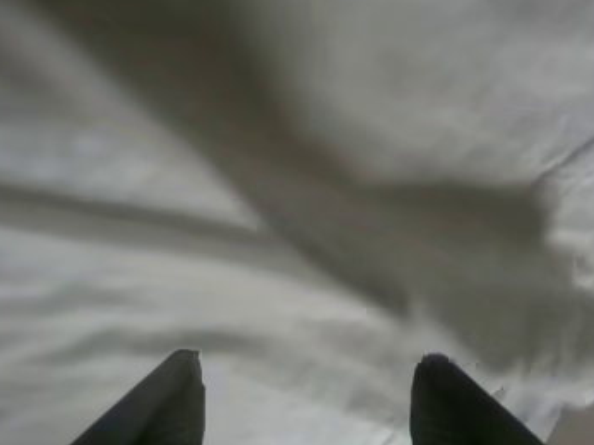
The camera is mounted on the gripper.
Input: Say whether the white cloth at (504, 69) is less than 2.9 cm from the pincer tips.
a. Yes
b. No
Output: b
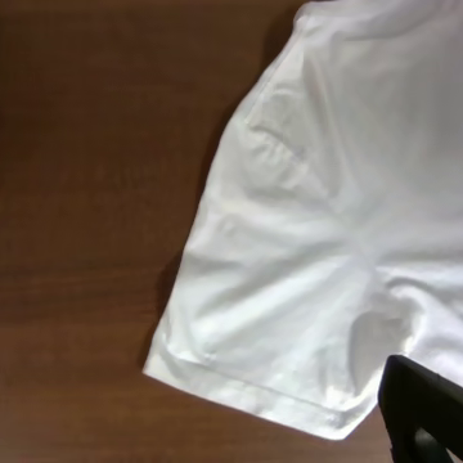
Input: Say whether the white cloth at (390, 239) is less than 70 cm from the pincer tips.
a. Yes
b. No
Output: a
